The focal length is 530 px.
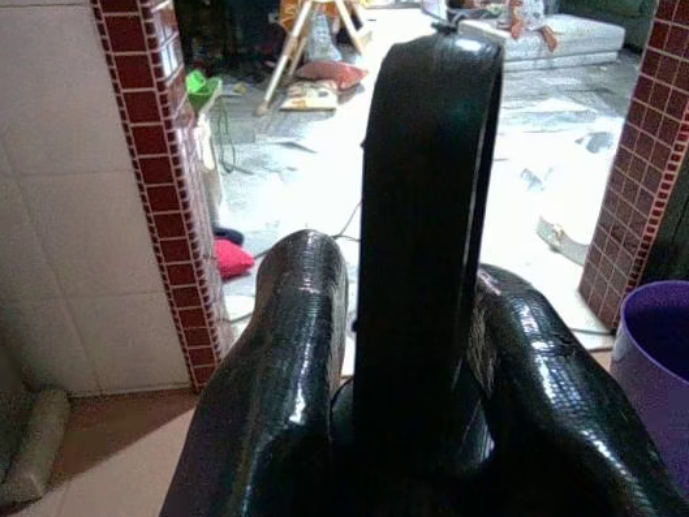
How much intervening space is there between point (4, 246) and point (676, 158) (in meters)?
1.22

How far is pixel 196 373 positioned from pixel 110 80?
0.59 metres

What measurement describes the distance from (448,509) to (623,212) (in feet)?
4.04

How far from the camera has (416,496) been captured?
2.58 inches

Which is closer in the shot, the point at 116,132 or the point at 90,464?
the point at 116,132

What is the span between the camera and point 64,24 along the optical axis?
28.71 inches

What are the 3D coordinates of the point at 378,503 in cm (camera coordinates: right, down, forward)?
(0.4, 3.0, 6.7)

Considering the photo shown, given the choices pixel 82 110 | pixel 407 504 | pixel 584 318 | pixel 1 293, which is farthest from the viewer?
pixel 584 318

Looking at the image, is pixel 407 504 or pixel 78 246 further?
pixel 78 246

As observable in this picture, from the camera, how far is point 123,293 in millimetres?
984

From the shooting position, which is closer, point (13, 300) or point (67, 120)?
point (67, 120)

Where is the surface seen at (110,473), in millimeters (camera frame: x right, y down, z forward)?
(-421, 386, 974)

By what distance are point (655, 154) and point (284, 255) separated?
1141 millimetres

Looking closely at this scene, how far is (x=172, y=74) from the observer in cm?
83.7

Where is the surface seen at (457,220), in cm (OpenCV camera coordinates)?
(1.3, -0.4, 6.0)

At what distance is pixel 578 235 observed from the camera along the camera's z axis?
4.675 ft

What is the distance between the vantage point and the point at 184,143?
2.892 feet

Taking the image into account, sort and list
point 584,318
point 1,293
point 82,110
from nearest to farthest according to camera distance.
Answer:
point 82,110 < point 1,293 < point 584,318

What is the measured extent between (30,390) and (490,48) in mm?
1229

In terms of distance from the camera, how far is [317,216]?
1.71 m

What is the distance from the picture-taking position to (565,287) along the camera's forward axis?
137.2cm

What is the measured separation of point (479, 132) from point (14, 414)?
1.09 meters

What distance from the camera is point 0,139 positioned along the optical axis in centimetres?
81.7
